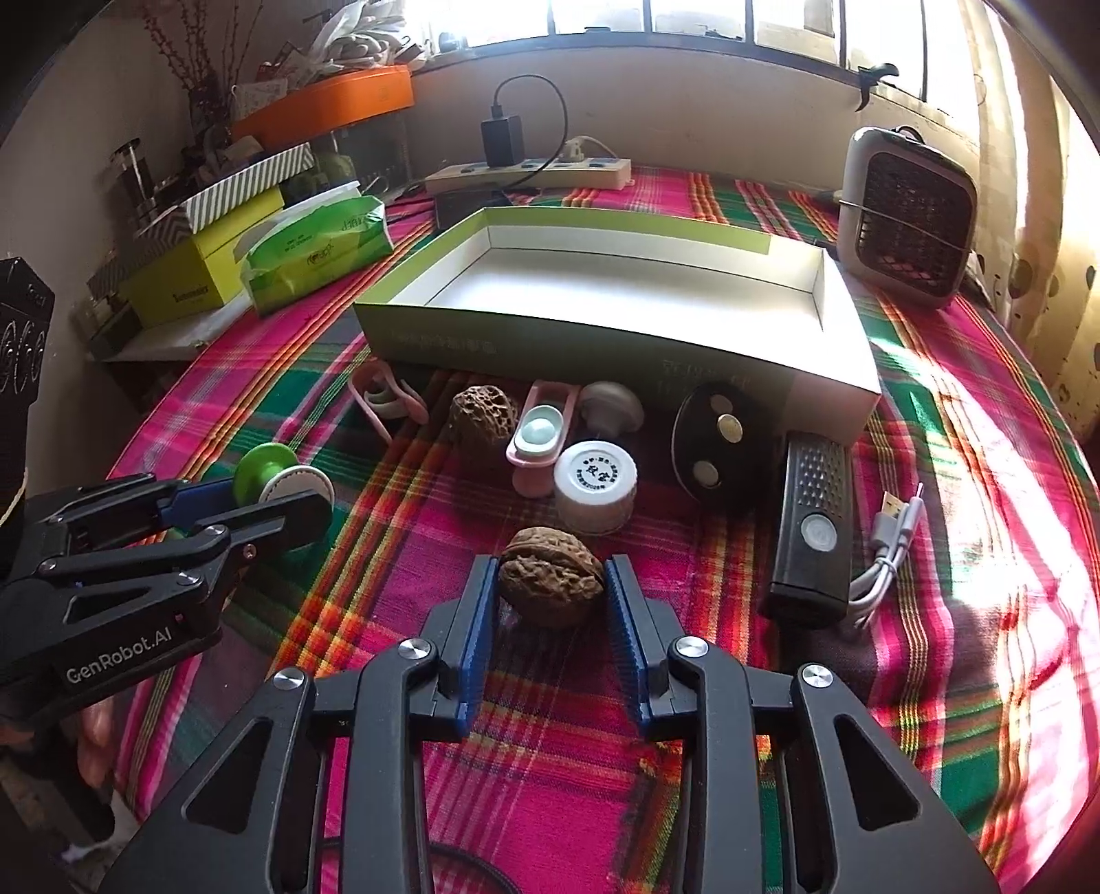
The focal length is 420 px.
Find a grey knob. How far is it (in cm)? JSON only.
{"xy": [609, 404], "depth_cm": 15.0}
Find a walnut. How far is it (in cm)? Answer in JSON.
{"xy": [551, 578], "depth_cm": 10.6}
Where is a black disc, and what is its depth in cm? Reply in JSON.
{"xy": [712, 441], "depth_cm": 13.3}
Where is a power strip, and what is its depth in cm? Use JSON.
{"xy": [530, 176], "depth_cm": 40.8}
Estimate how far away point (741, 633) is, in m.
0.111
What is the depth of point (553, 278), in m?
0.251
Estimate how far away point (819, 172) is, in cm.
40.0
